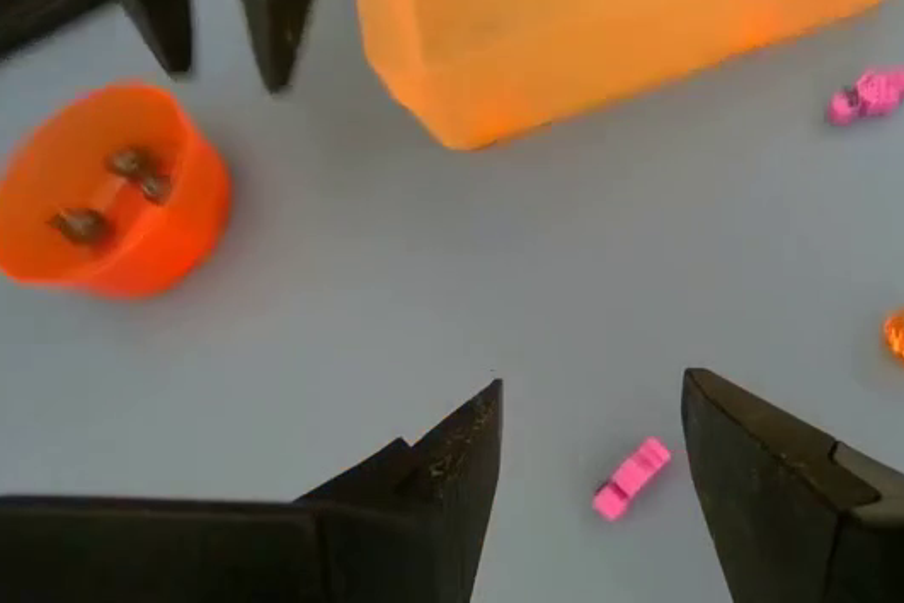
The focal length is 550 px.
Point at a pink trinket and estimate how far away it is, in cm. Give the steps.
Location: (632, 477)
Opposite edges: (600, 513), (662, 443)
Size in pixels = √((662 - 600)² + (513 - 443)²) = 94 px
Actual size ≈ 3.4 cm
Distance = focal length · actual size / size in pixels = 550 · 3.4 / 94 = 19.9 cm
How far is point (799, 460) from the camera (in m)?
0.07
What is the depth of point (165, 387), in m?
0.28
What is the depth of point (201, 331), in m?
0.28
